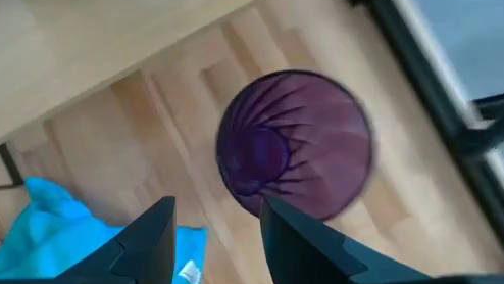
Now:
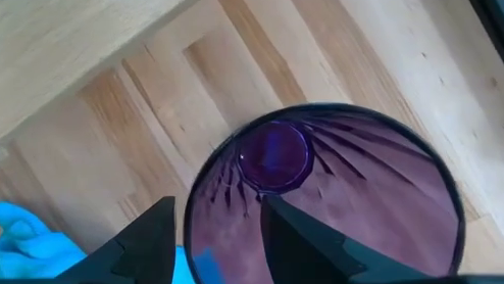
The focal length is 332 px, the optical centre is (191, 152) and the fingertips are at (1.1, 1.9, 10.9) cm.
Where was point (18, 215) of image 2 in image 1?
[49, 185]
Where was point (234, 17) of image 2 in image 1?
[237, 54]
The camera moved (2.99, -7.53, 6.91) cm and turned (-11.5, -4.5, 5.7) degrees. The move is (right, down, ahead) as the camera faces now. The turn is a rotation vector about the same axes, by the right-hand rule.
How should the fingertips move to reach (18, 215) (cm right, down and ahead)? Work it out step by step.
Match in image 1: (49, 185)
Lens distortion: small
Corrected for the turn = (49, 185) rotated by (11.5, 4.5, -5.7) degrees = (80, 130)
Shift in y = 130 - 215 = -85 px
Pixels from centre = 130 - 152 = -22 px
Depth = (focal length * move down - pixels from centre * move ahead) / shift = (332 * (-7.53) - (-22) * 6.91) / (-85) = (-2499.96 - (-152.02)) / (-85) = -2347.94 / (-85) = 27.6 cm
Right of the camera = (x - centre x) * depth / focal length = (18 - 191) * 27.6 / 332 = -14.4 cm
Down from the camera = (y - centre y) * depth / focal length = (215 - 152) * 27.6 / 332 = 5.2 cm
From the fingertips = (right, down, depth) - fingertips = (-14.4, 5.2, 27.6) - (1.1, 1.9, 10.9) = (-15.5, 3.3, 16.7) cm
Between the fingers? no
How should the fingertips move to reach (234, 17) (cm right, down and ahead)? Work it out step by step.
Match in image 1: (237, 54)
Lens distortion: small
Corrected for the turn = (237, 54) rotated by (11.5, 4.5, -5.7) degrees = (255, -32)
Shift in y = -32 - 17 = -49 px
Pixels from centre = -32 - 152 = -184 px
Depth = (focal length * move down - pixels from centre * move ahead) / shift = (332 * (-7.53) - (-184) * 6.91) / (-49) = (-2499.96 - (-1271.44)) / (-49) = -1228.52 / (-49) = 25.1 cm
Right of the camera = (x - centre x) * depth / focal length = (234 - 191) * 25.1 / 332 = 3.3 cm
Down from the camera = (y - centre y) * depth / focal length = (17 - 152) * 25.1 / 332 = -10.2 cm
From the fingertips = (right, down, depth) - fingertips = (3.3, -10.2, 25.1) - (1.1, 1.9, 10.9) = (2.2, -12.1, 14.2) cm
Between the fingers? no
